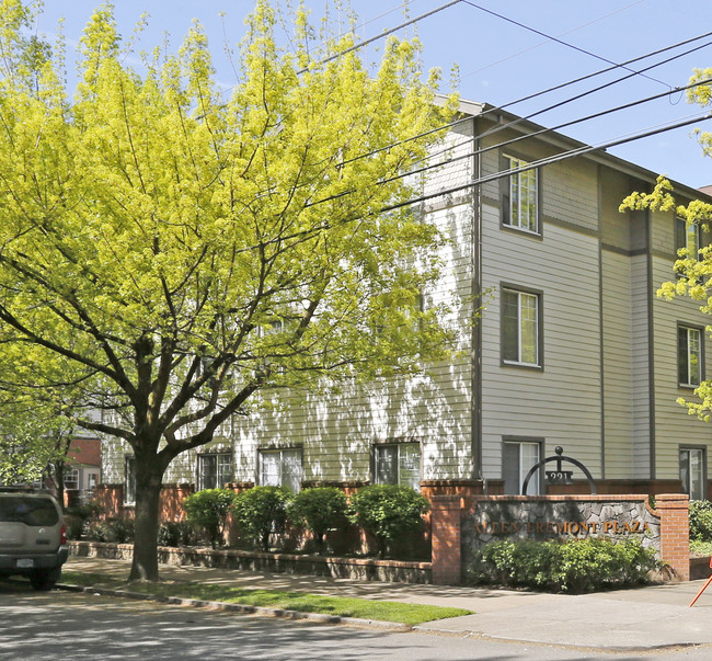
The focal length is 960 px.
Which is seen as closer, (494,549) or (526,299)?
(494,549)

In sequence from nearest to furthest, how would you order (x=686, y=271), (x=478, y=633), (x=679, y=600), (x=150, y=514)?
(x=478, y=633), (x=679, y=600), (x=150, y=514), (x=686, y=271)

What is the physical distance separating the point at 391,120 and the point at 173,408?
6.65m

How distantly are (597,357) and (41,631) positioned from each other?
15740 mm

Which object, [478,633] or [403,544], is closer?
[478,633]

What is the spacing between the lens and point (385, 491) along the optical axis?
774 inches

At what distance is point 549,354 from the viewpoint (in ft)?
74.3

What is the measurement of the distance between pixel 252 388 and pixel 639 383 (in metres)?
12.1

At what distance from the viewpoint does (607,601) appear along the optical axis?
14883 millimetres

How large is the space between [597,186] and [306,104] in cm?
1192

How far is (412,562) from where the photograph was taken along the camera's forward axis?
18328 millimetres

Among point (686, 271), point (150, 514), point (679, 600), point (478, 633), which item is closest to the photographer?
point (478, 633)

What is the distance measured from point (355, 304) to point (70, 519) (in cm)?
1519

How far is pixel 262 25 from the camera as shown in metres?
15.3

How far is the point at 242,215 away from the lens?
1446cm

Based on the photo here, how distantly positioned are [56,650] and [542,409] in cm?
1380

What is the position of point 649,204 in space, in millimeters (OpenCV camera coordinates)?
(6957, -2991, 22828)

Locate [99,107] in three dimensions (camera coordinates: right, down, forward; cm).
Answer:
(-415, -360, 1555)

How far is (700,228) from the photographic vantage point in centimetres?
2783

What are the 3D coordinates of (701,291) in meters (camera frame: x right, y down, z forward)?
(7.59, -0.87, 21.12)

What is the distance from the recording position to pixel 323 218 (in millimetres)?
15148

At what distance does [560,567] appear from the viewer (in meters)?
16.2

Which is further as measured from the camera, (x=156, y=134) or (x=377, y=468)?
(x=377, y=468)
